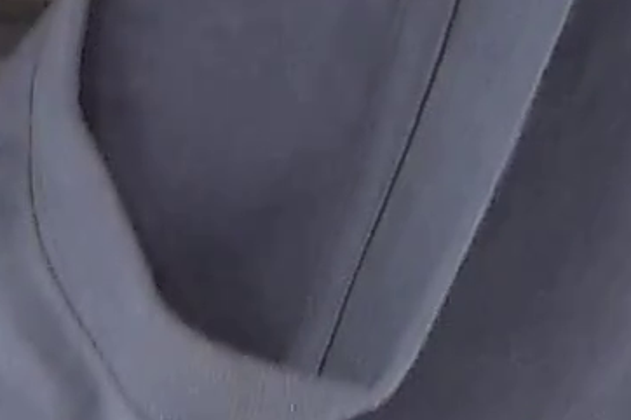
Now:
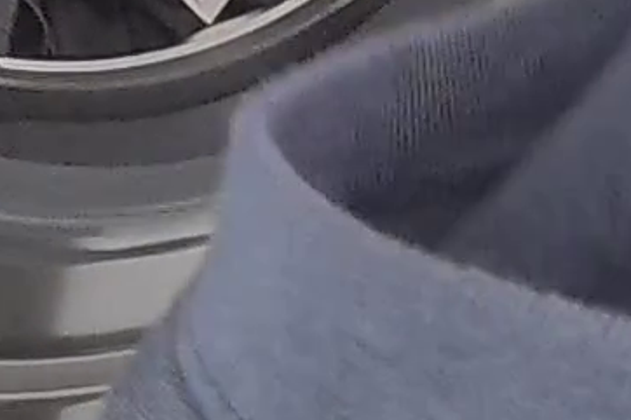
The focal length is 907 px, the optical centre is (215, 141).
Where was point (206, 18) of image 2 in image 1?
out of view
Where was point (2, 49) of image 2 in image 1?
out of view
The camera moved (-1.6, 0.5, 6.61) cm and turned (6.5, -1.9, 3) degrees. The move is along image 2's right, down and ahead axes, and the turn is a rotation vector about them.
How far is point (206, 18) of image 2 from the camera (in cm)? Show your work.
In image 1: out of view, so can't triangulate
Estimated depth ≈ 35.6 cm
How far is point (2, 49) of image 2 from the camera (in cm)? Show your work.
In image 1: out of view, so can't triangulate
Estimated depth ≈ 30.9 cm
